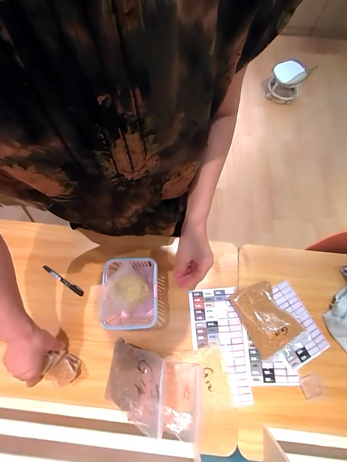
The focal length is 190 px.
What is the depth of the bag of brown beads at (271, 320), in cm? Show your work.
Edges: (244, 287), (284, 347)
Physical size across the view: about 18.8 cm
Size in pixels = sqrt((284 - 244)^2 + (347 - 287)^2) = 72 px
Depth = focal length * physical size / size in pixels = 190 * 18.8 / 72 = 49.6 cm
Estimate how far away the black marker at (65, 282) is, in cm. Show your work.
Edges: (43, 266), (83, 295)
Physical size across the view: about 13.8 cm
Size in pixels = sqrt((83 - 43)^2 + (295 - 266)^2) = 49 px
Depth = focal length * physical size / size in pixels = 190 * 13.8 / 49 = 53.5 cm
